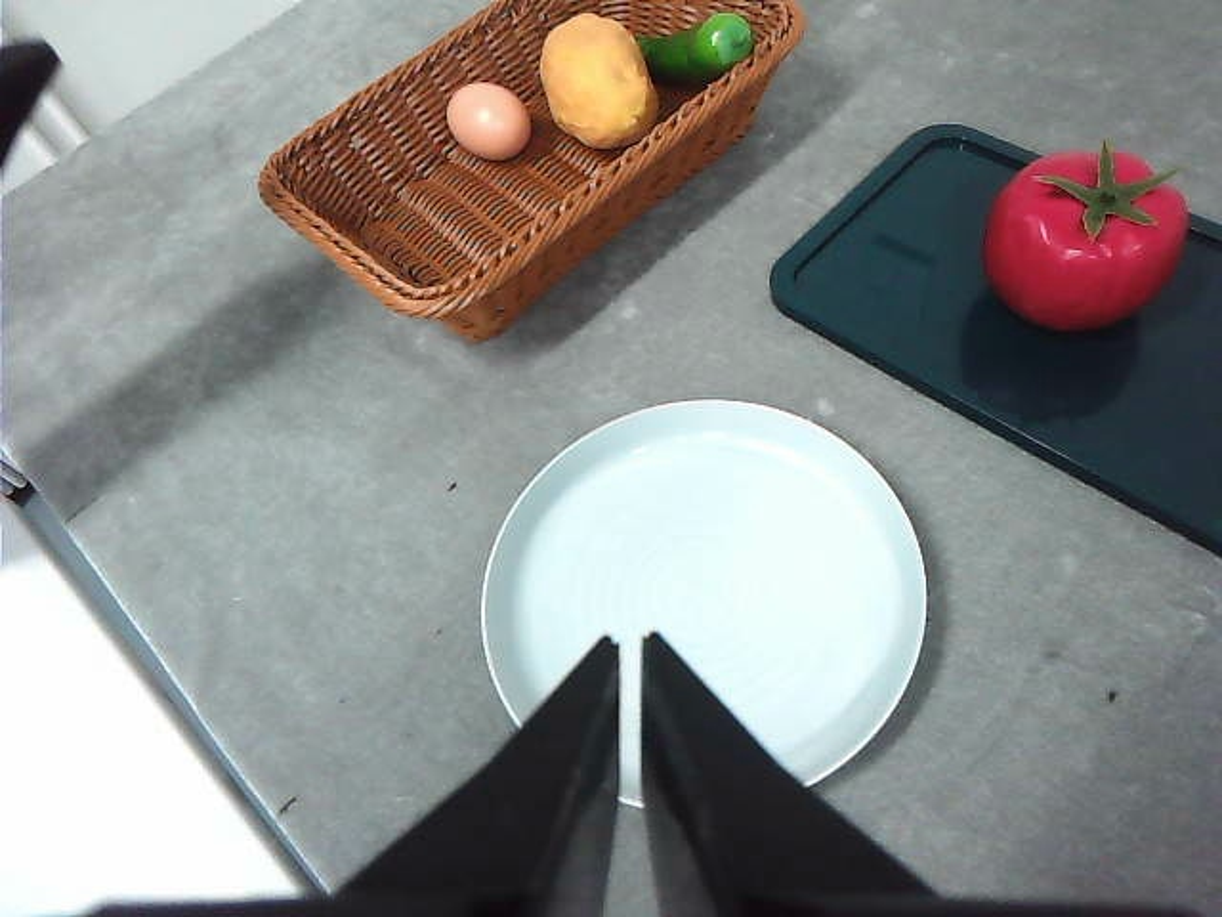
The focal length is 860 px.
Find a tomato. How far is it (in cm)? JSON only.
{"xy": [1083, 237], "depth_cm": 36.2}
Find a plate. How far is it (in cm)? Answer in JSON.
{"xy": [705, 583], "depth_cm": 37.6}
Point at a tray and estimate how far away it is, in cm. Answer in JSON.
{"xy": [955, 308], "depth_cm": 42.9}
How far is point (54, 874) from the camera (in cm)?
36.5
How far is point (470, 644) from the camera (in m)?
0.38
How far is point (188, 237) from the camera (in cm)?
58.5
